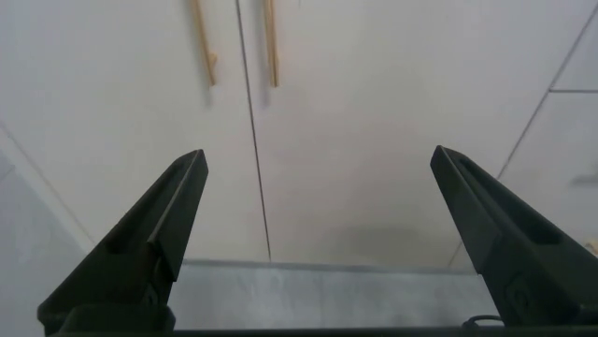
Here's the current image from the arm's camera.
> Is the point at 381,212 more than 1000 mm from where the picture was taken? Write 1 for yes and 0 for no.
0
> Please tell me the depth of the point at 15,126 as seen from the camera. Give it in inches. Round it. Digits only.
17
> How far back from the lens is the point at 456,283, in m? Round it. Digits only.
0.76
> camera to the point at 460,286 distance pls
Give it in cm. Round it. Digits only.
75
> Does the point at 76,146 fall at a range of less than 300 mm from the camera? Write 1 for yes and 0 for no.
0
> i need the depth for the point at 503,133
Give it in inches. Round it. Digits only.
16
